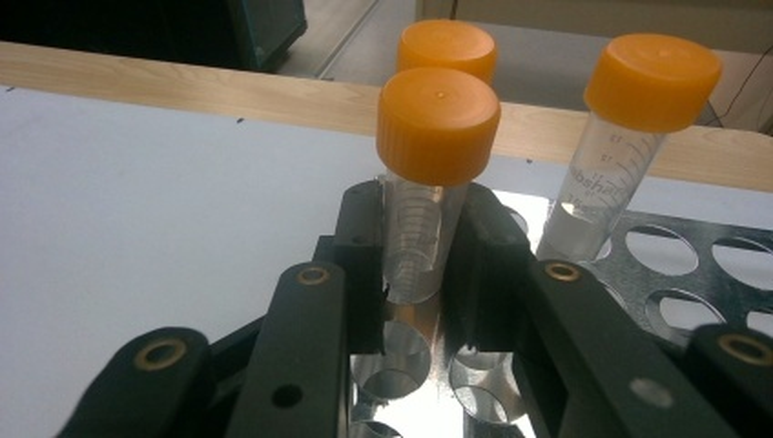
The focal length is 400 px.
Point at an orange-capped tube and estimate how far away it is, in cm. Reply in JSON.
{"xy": [442, 42], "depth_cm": 7.3}
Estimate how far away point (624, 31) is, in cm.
118.3
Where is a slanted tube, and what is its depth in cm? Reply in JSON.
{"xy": [438, 104], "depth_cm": 6.0}
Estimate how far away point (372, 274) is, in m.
0.080
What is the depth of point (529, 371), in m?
0.078
